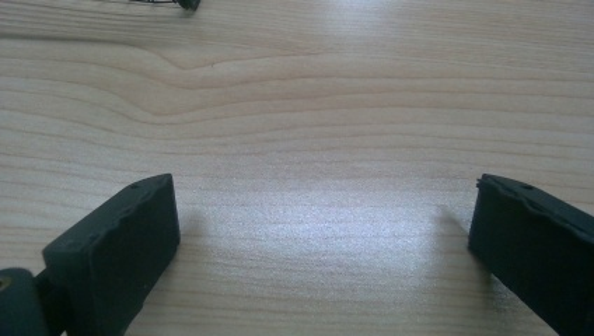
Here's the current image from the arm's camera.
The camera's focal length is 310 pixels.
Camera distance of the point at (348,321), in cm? 9.0 cm
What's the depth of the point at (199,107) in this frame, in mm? 124 mm
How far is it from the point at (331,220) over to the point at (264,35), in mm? 93 mm
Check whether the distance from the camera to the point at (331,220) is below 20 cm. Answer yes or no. yes
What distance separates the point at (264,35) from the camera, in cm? 14.2 cm
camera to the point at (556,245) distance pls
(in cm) 6.0 cm
